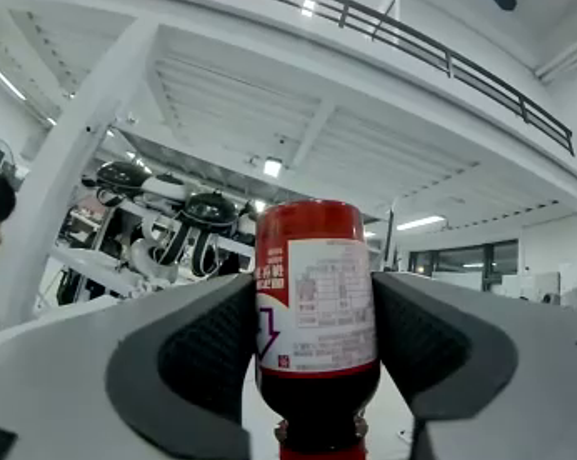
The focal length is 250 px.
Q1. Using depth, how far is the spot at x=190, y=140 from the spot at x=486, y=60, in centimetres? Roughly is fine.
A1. ~475 cm

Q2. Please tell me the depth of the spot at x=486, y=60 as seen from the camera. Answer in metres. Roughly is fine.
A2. 2.32 m.

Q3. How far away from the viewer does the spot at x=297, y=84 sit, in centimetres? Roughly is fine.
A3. 164 cm, roughly.

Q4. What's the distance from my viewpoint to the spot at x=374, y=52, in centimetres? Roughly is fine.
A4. Its depth is about 143 cm.

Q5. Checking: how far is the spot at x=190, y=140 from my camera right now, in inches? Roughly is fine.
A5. Maybe 154 in.

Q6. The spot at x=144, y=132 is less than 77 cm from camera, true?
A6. no

